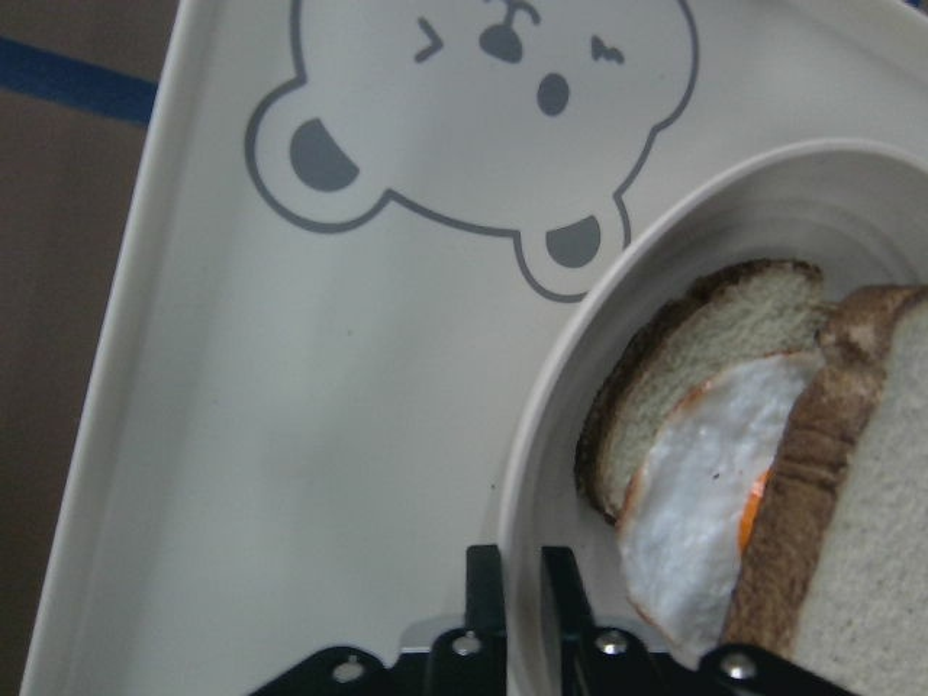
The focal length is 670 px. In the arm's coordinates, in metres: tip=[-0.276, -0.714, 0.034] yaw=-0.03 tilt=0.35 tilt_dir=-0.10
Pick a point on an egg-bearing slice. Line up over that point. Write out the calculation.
Egg-bearing slice: at (688, 496)
Spot straight below the gripper: (475, 541)
Gap right in the picture ~ 0.046 m
Gap up in the picture ~ 0.017 m
Picture right, in the arm's axes = (cos(yaw), sin(yaw)) = (cos(-0.03), sin(-0.03)) = (1.000, -0.030)
Picture up, in the arm's axes = (-sin(yaw), cos(yaw)) = (0.030, 1.000)
Move = gap right * picture right + gap up * picture up = 0.046 * (1.000, -0.030) + 0.017 * (0.030, 1.000) = (0.047, 0.016) m
New position = tip + move = (-0.276, -0.714) + (0.047, 0.016) = (-0.229, -0.698) m
Distance to move = sqrt(0.047**2 + 0.016**2) = 0.050 m
Lined up before the move (within 0.02 m)? 0.050 >= 0.02, so no
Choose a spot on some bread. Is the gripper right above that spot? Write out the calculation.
Bread: at (748, 311)
Spot straight below the gripper: (475, 541)
Gap right in the picture ~ 0.066 m
Gap up in the picture ~ 0.064 m
Picture right, in the arm's axes = (cos(yaw), sin(yaw)) = (cos(-0.03), sin(-0.03)) = (1.000, -0.030)
Picture up, in the arm's axes = (-sin(yaw), cos(yaw)) = (0.030, 1.000)
Move = gap right * picture right + gap up * picture up = 0.066 * (1.000, -0.030) + 0.064 * (0.030, 1.000) = (0.068, 0.062) m
New position = tip + move = (-0.276, -0.714) + (0.068, 0.062) = (-0.208, -0.652) m
Distance to move = sqrt(0.068**2 + 0.062**2) = 0.092 m
Lined up (within 0.02 m)? 0.092 >= 0.02, so no
